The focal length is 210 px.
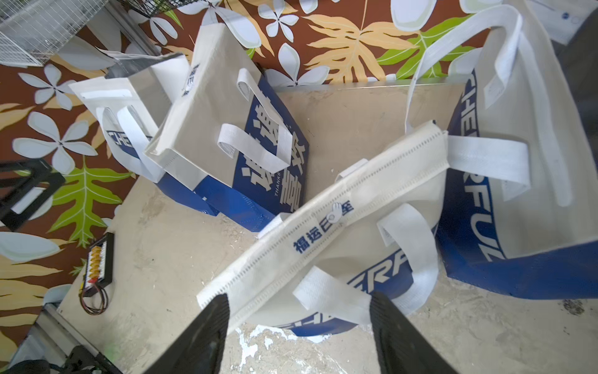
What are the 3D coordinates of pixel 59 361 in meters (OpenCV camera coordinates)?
(-0.536, 0.365, 0.470)

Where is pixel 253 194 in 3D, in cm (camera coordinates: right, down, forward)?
(-6.1, 1.1, 29.0)

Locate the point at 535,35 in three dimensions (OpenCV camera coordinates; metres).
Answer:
(0.167, -0.098, 0.146)

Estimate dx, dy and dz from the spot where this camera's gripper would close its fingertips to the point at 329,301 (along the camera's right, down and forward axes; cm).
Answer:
(2.3, 3.0, 6.2)

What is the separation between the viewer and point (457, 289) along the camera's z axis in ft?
0.99

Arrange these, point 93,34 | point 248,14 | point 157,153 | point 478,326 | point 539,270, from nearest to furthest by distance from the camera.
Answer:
point 539,270 < point 157,153 < point 478,326 < point 248,14 < point 93,34

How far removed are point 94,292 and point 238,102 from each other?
1.945 feet

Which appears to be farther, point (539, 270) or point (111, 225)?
point (111, 225)

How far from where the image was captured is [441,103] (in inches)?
17.28

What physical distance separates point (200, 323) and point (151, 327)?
1.644 ft

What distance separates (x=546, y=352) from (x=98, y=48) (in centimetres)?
107.6

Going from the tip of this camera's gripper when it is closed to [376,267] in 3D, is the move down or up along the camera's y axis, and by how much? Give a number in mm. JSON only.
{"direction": "down", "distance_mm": 19}

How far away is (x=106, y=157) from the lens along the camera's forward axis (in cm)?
63.5

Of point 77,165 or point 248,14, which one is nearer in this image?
point 248,14

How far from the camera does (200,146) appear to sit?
0.23 meters

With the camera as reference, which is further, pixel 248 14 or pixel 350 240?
pixel 248 14

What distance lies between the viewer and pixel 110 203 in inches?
25.98

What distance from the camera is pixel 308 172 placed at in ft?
1.54

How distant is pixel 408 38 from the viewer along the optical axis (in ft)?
1.46

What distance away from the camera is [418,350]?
0.208 feet

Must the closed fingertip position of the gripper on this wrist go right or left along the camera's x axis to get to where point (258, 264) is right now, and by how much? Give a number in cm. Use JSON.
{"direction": "left", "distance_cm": 2.7}

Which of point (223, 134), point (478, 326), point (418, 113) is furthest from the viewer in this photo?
point (418, 113)

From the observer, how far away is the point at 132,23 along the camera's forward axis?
2.067ft

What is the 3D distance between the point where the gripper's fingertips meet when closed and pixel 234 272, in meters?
0.06

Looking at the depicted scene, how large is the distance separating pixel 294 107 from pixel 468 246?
0.48 metres

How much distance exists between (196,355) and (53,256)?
80.2cm

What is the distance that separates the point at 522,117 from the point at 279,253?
0.647 feet
